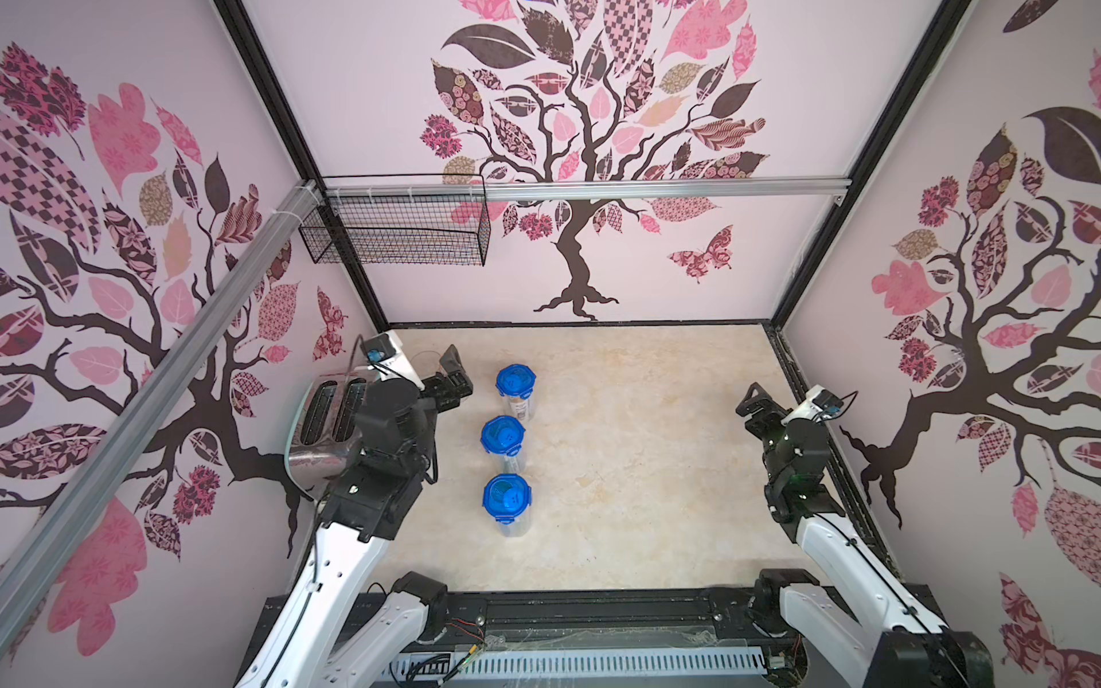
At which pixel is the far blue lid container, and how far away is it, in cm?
(517, 383), 92.2 cm
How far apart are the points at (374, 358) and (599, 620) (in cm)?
61.7
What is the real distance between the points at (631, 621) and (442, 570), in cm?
37.1
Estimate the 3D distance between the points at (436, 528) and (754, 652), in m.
0.636
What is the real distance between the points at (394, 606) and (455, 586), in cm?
20.0
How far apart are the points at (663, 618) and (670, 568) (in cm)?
8.8
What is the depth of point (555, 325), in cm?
124.7
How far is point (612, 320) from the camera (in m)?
1.269
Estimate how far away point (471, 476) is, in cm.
93.9
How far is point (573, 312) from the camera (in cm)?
125.4
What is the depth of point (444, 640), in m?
0.729
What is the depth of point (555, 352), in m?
1.177
